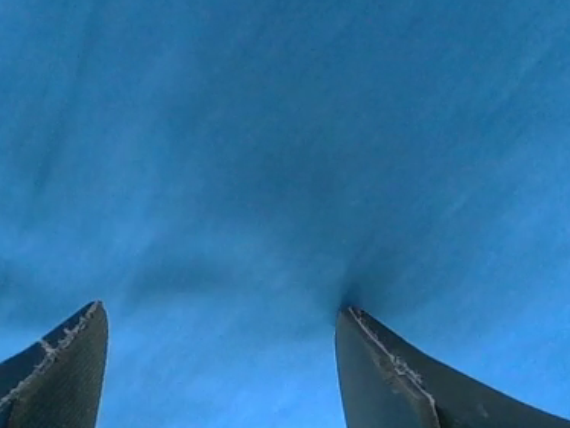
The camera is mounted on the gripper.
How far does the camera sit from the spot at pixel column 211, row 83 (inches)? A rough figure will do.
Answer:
5 inches
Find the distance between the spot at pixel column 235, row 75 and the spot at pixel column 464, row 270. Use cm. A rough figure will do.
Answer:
8 centimetres
